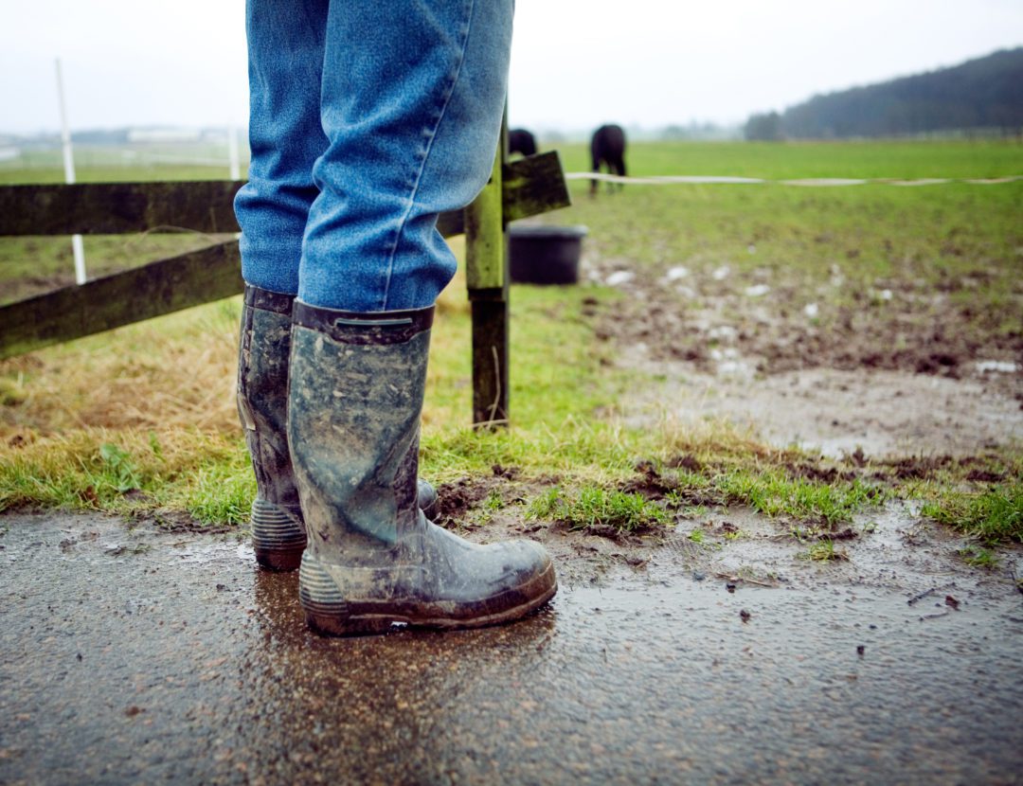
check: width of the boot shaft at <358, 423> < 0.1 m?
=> no
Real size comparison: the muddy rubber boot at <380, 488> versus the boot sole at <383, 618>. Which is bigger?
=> muddy rubber boot
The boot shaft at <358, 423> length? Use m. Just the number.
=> 0.27
